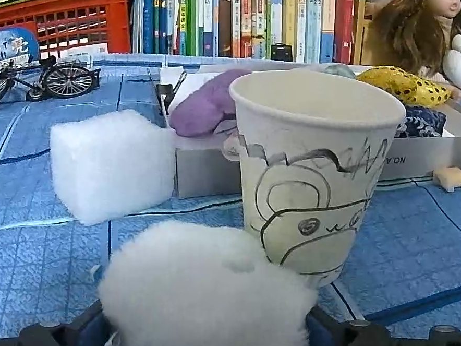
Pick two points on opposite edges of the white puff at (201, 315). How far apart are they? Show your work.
Physical size ≈ 6.8 cm
Opposite edges: (102, 306), (306, 326)
Size in the image = sqrt((306 - 102)^2 + (326 - 306)^2) = 205 px
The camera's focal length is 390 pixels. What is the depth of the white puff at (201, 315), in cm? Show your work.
Distance = focal length * physical size / size in the image = 390 * 6.8 / 205 = 12.9 cm
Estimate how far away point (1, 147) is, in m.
0.32
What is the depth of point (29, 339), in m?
0.09
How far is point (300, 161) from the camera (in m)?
0.14
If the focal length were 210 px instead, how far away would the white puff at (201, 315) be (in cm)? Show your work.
Distance = focal length * physical size / size in the image = 210 * 6.8 / 205 = 7.0 cm
